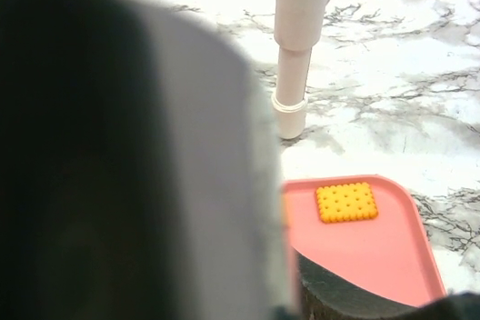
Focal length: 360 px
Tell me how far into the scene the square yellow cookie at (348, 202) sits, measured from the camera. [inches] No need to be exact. 12 inches
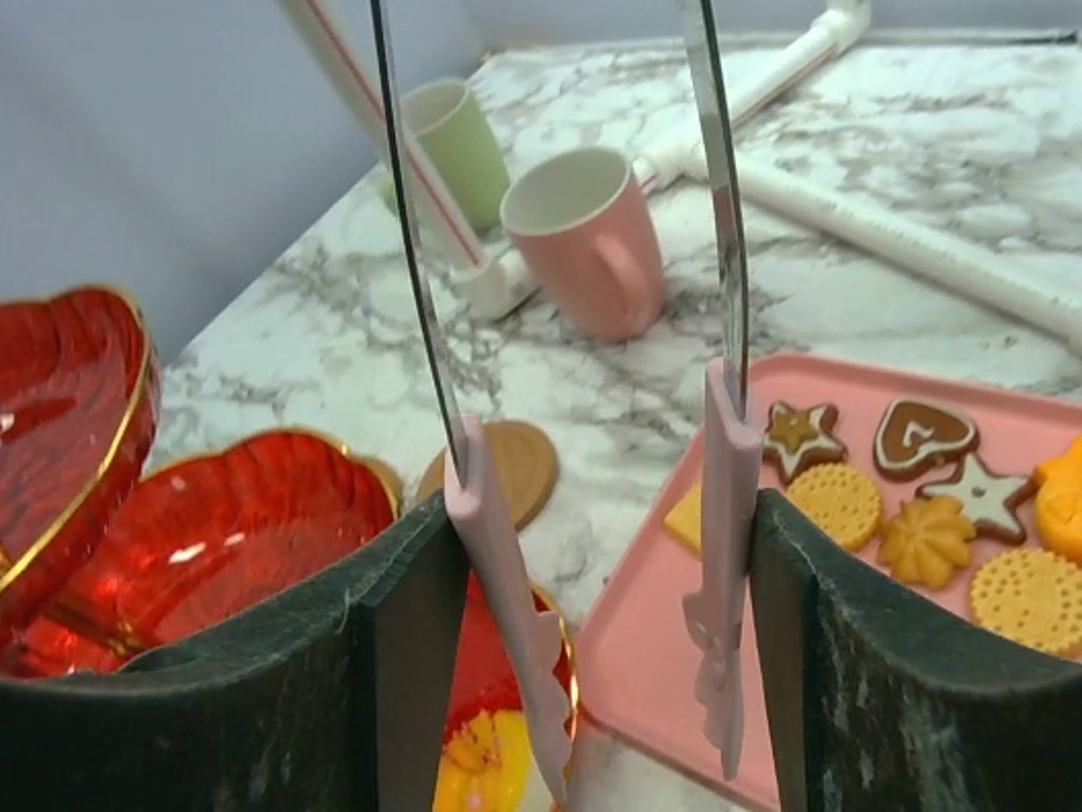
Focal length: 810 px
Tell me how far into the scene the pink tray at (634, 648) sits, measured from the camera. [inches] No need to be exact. 15 inches
